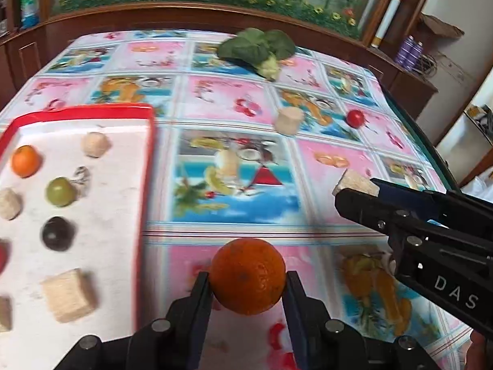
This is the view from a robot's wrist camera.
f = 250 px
Query: If every pixel's x is replaced by the image width minus x, which side of the red tomato @ (x=356, y=118) does the orange @ (x=246, y=270) land on, right or left?
Result: Right
Query: Turn this picture through a half turn: is the red tomato @ (x=356, y=118) then on the left or right of it?
Result: Left
Query: If the gripper always grabs whichever remaining object is closest to the camera, would it grab the orange @ (x=246, y=270) later than the red tomato @ (x=356, y=118)?
Result: No
